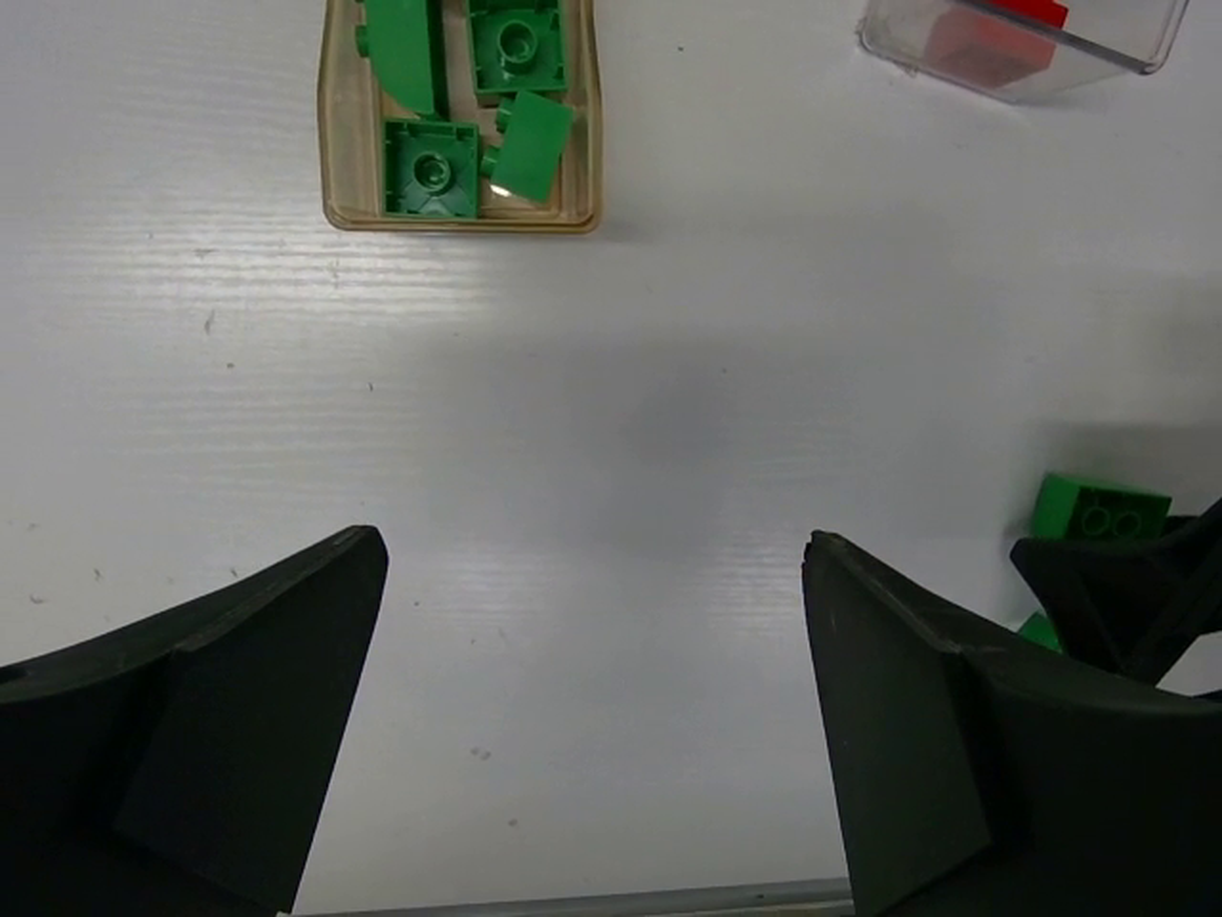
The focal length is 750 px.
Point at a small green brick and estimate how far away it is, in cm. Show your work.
Position in the image: (1075, 507)
Edges: (1038, 504), (1164, 520)
Size in pixels = sqrt((1164 - 1038)^2 + (520 - 504)^2) = 127 px
Physical size: about 5.3 cm
Depth = focal length * physical size / size in pixels = 750 * 5.3 / 127 = 31.3 cm
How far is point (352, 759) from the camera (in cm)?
32.8
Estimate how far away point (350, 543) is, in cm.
13.4
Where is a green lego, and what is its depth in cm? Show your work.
Position in the image: (430, 170)
Edges: (384, 170), (478, 170)
Size in pixels = 478 - 384 = 94 px
Physical size: about 3.1 cm
Depth = focal length * physical size / size in pixels = 750 * 3.1 / 94 = 24.7 cm
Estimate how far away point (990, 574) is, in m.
0.345
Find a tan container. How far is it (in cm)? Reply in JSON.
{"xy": [354, 106], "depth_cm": 24.8}
